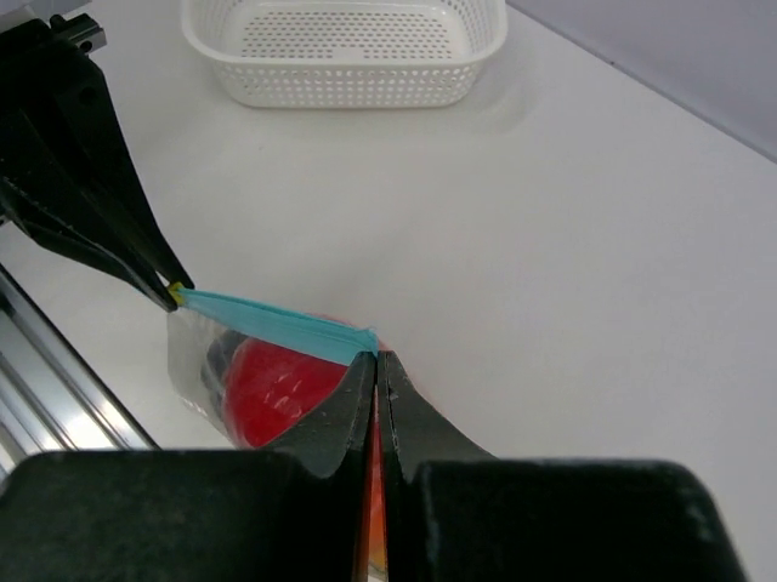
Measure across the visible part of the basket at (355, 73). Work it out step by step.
Physical size ~ 30.0 cm
Edge pixels: (203, 53), (493, 53)
Size in the image = 493 - 203 = 290 px
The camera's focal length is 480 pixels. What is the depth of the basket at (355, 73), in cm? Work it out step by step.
Distance from the camera = focal length * physical size / size in the image = 480 * 30.0 / 290 = 49.7 cm
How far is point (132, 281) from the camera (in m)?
0.248
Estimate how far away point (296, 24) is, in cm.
62.4
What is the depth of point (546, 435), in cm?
41.7
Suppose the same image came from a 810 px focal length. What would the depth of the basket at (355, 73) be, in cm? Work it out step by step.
Distance from the camera = focal length * physical size / size in the image = 810 * 30.0 / 290 = 83.8 cm
